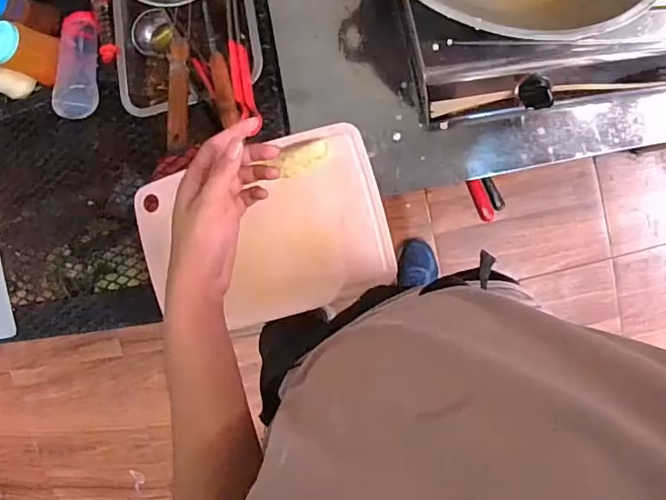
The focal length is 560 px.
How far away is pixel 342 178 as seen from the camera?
2.424 ft

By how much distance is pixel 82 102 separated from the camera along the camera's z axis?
69.0 centimetres

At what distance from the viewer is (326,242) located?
2.456 feet

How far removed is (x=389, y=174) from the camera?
75.3 centimetres

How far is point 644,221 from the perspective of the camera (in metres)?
1.406

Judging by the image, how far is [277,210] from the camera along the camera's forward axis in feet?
2.475

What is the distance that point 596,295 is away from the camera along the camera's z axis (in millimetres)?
1426

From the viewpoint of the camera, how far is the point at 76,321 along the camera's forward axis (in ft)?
2.624

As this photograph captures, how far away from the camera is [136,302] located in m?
0.808
